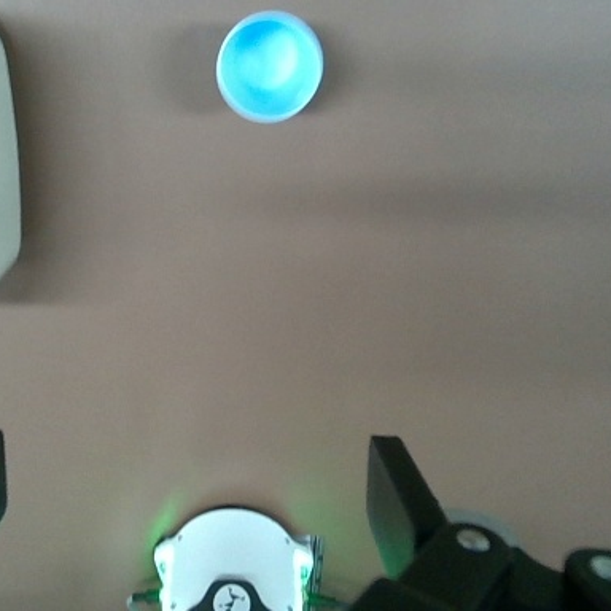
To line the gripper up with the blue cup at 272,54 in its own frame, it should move 4.7 centimetres to the right and 17.8 centimetres up.
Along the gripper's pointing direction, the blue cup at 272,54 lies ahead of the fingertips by 35.0 centimetres.
